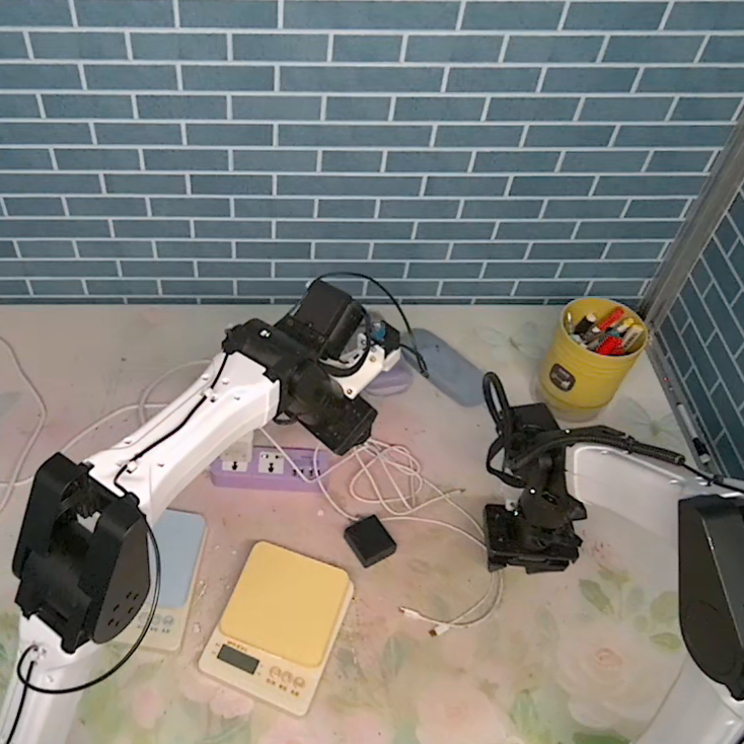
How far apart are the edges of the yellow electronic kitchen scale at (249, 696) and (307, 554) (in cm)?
17.7
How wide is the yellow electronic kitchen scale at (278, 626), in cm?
13.6
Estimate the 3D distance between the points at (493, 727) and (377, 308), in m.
0.656
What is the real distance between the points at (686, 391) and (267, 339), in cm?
85.1
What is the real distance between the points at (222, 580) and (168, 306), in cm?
51.9
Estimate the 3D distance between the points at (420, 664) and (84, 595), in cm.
48.5
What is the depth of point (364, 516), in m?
0.978
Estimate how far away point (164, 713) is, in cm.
83.6
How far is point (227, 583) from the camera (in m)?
0.933
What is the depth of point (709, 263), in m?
1.136
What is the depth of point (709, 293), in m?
1.134
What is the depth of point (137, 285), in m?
1.226
